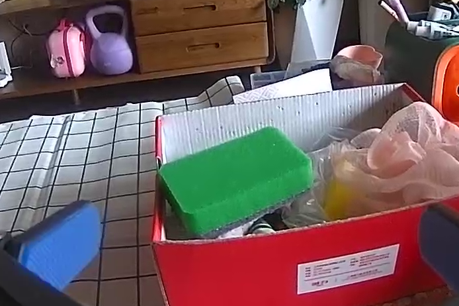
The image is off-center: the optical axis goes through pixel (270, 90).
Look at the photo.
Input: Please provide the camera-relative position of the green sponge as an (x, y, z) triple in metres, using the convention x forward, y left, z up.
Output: 0.345, 0.031, -0.070
